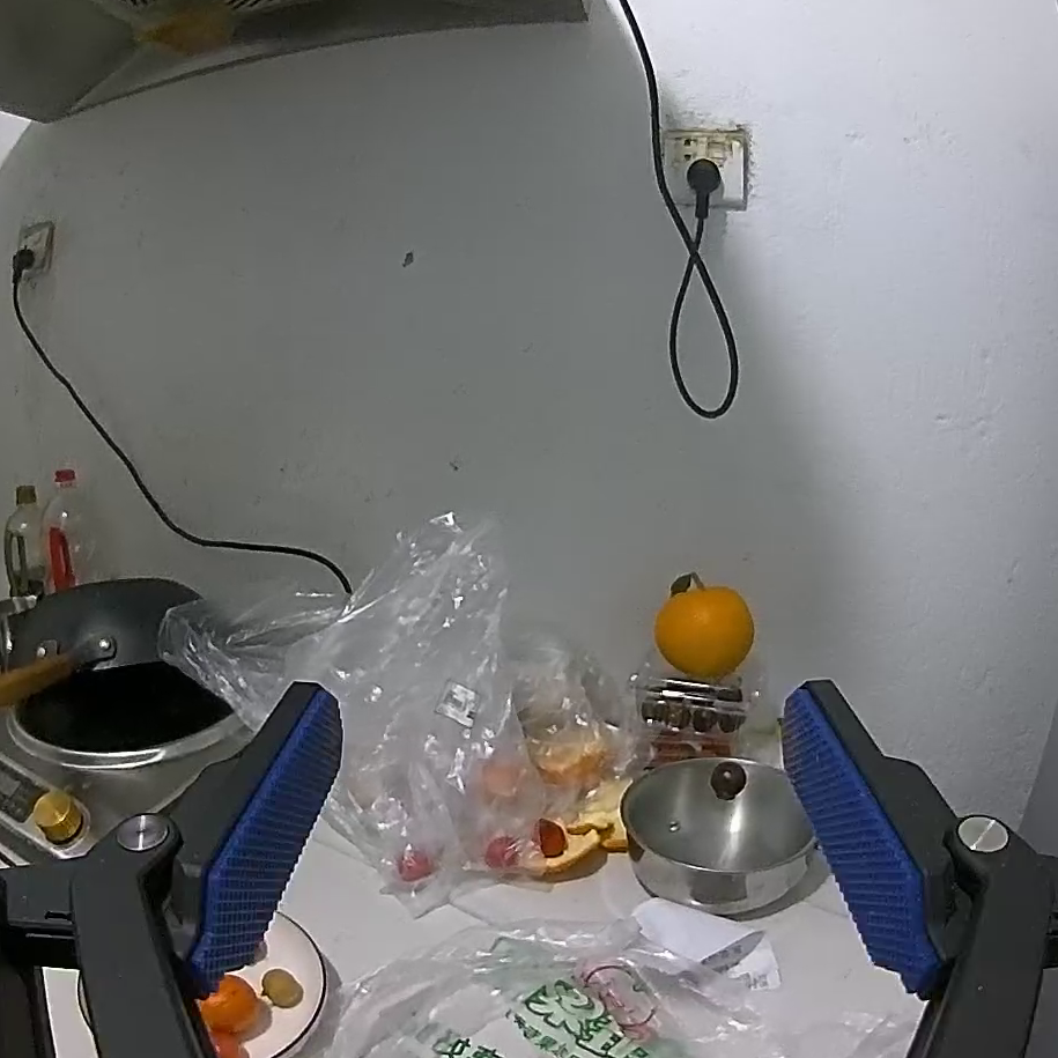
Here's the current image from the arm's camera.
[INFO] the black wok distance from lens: 0.601 metres
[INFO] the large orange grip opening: 0.096 metres
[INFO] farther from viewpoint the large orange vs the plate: The large orange
